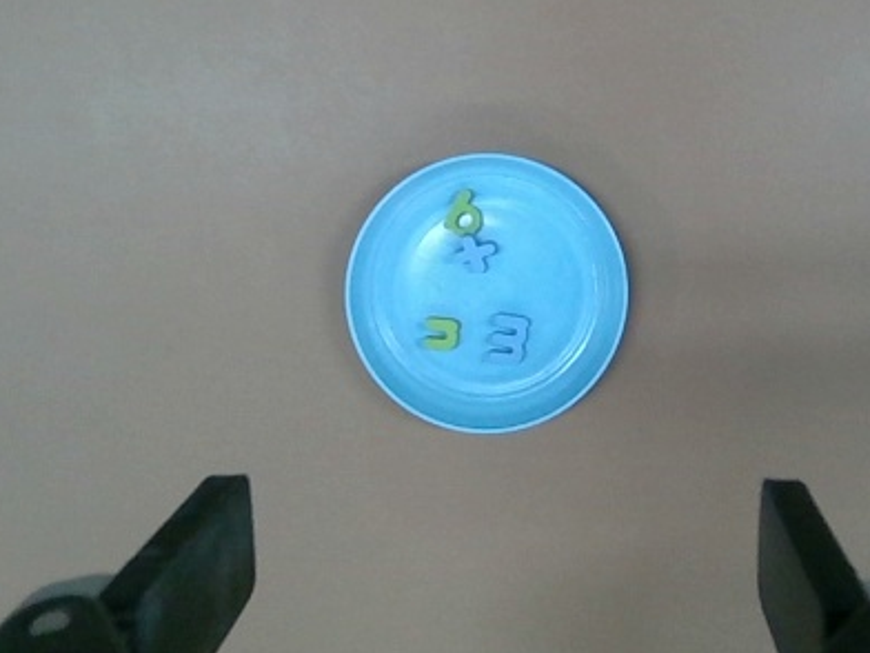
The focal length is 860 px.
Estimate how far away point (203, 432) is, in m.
0.626
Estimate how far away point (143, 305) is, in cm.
61.8
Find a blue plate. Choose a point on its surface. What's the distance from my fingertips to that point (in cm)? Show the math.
Where the fingertips would meet: at (505, 528), depth ≈ 16.4 cm
Blue plate: at (487, 280), depth ≈ 62.8 cm
Ahead = object depth - fingertip depth = 62.8 - 16.4 = 46.4 cm
Right of the fingertips ≈ -4.3 cm
Down from the fingertips ≈ -0.5 cm
Straight-line distance = √(ahead² + right² + down²) = √(46.4² + (-4.3)² + (-0.5)²) = 46.6 cm
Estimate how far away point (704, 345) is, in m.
0.646
